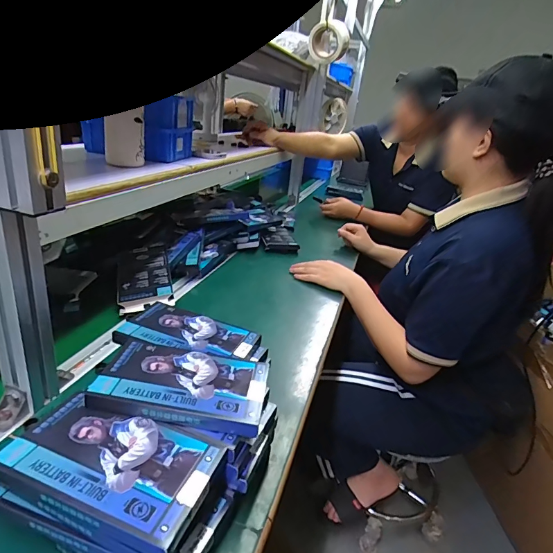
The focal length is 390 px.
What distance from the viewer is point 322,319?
83.3cm

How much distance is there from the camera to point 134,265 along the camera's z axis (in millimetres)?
754

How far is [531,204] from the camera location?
28.66 inches

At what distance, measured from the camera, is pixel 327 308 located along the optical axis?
84.7cm

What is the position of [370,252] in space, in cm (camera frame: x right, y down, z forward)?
(27.2, -6.9, 112.6)

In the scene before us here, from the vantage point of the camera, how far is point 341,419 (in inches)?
38.57

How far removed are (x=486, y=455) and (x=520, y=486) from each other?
5.01 inches

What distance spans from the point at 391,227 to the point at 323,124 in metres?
0.871

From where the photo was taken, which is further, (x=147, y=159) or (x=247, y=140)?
(x=247, y=140)

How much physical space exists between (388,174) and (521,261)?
85.6cm

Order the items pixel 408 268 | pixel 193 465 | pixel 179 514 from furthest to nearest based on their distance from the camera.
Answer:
pixel 408 268 → pixel 193 465 → pixel 179 514

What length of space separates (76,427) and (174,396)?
86 millimetres

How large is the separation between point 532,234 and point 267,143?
813 millimetres

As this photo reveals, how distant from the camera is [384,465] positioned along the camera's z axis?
3.512 feet

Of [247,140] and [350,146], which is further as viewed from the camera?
[350,146]

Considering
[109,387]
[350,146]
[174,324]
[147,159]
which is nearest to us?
[109,387]

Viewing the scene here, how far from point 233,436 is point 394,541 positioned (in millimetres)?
1015

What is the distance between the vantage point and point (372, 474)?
1.065m

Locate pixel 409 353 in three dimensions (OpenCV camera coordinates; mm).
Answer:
(260, 151, 759)

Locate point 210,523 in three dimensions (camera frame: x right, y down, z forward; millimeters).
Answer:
(-57, 214, 337)

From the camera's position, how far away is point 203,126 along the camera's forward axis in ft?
3.998

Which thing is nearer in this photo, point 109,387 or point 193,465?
point 193,465

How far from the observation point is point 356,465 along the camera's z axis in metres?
1.050
